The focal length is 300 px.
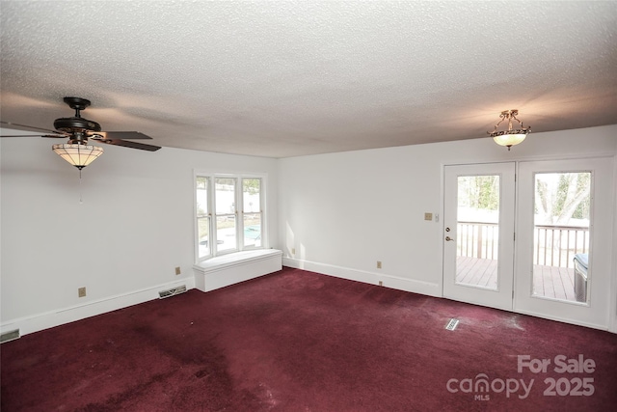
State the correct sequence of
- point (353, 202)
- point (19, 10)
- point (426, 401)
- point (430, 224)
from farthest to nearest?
point (353, 202)
point (430, 224)
point (426, 401)
point (19, 10)

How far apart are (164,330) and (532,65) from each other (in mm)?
4106

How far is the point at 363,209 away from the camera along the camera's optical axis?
16.9 feet

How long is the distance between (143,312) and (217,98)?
322cm

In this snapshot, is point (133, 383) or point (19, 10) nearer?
point (19, 10)

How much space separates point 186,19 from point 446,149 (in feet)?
13.0

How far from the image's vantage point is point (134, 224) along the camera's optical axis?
427cm

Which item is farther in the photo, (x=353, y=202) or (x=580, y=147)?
(x=353, y=202)

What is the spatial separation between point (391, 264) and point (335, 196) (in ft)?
5.20

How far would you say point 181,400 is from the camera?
2289mm

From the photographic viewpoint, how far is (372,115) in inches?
108

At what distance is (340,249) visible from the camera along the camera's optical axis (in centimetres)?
551

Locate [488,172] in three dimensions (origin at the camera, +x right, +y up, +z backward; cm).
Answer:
(243, 46, -400)

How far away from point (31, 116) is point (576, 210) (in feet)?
19.0

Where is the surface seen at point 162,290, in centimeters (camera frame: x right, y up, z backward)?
(-225, -130, -455)

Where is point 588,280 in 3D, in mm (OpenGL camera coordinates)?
(3273, -868, -3455)

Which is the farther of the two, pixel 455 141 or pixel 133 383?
pixel 455 141

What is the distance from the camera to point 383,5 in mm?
1130

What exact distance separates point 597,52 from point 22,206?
510 cm

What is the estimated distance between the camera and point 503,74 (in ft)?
5.90

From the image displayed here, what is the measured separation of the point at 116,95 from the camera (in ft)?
6.95

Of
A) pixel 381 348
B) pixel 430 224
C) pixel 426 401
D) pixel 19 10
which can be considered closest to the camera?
pixel 19 10

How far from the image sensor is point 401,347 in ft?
9.90
